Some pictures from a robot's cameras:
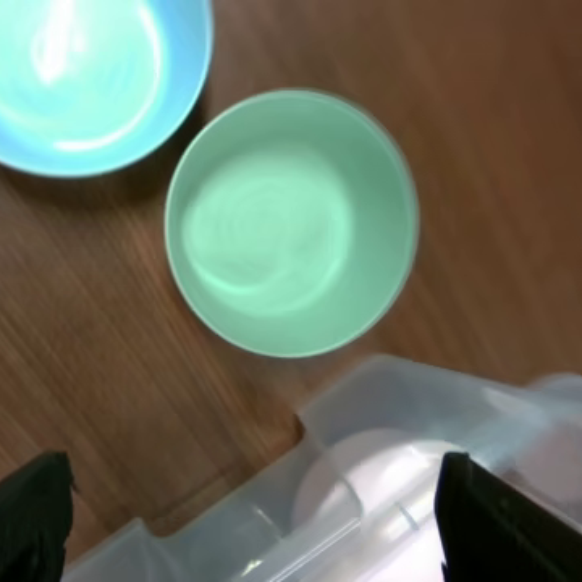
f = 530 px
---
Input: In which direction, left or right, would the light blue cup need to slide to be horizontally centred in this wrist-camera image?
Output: right
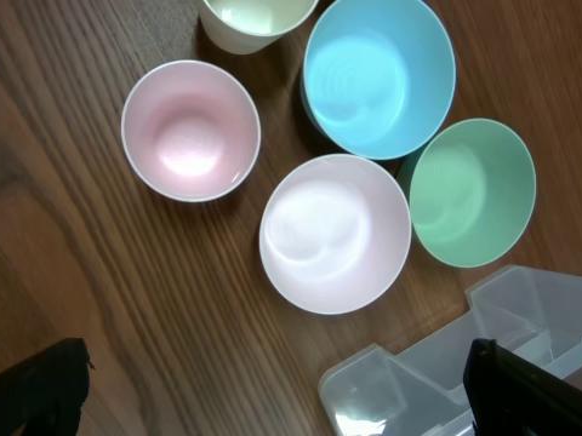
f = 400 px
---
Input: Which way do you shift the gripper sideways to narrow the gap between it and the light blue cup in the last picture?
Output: right
